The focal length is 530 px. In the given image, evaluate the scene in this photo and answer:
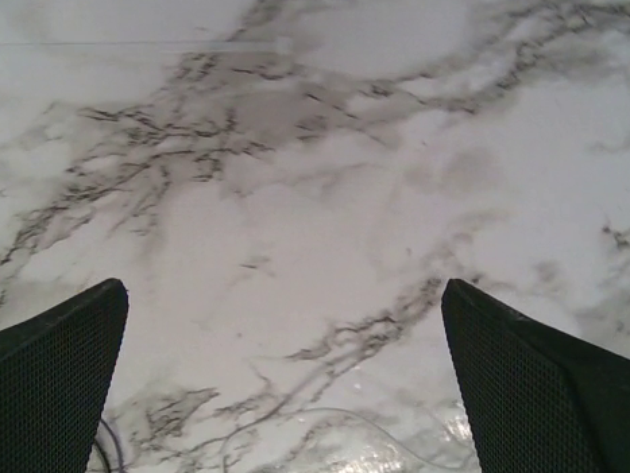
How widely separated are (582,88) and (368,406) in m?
0.184

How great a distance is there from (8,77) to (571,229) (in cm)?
28.7

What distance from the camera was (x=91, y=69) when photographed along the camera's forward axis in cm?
25.6

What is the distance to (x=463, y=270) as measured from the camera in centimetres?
25.9

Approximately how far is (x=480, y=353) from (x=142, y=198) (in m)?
0.190

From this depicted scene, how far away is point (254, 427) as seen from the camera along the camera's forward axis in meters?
0.265

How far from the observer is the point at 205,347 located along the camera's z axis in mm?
263

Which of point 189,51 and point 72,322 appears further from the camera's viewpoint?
point 189,51

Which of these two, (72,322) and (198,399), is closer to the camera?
(72,322)

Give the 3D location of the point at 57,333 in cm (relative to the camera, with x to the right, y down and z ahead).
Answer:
(-5.2, 2.0, 10.4)

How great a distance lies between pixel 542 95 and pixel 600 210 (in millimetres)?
62

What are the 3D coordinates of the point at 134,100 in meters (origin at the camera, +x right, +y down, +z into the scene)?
(-0.089, -0.067, 0.257)

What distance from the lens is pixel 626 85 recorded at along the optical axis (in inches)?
9.95

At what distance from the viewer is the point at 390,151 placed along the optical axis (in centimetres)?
25.6

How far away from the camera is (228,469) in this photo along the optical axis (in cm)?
26.7

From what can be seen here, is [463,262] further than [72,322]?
Yes

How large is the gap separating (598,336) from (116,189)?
9.66 inches

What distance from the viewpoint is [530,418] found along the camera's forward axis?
0.324ft

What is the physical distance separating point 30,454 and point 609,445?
0.312 ft

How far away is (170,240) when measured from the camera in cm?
26.1

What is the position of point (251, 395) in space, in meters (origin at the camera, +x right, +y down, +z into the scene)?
(-0.032, 0.079, 0.264)
